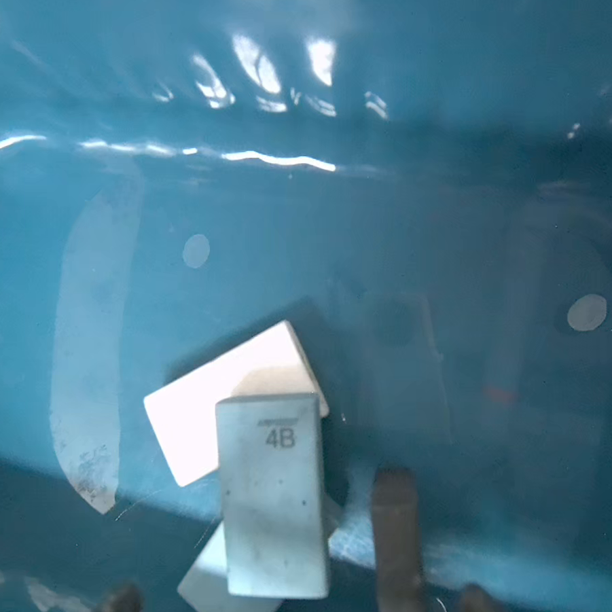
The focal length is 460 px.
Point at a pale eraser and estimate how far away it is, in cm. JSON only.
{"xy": [265, 365], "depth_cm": 11.8}
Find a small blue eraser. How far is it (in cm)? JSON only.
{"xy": [270, 430], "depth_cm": 10.8}
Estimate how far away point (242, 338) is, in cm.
12.9
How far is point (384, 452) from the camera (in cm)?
12.3
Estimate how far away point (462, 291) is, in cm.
11.6
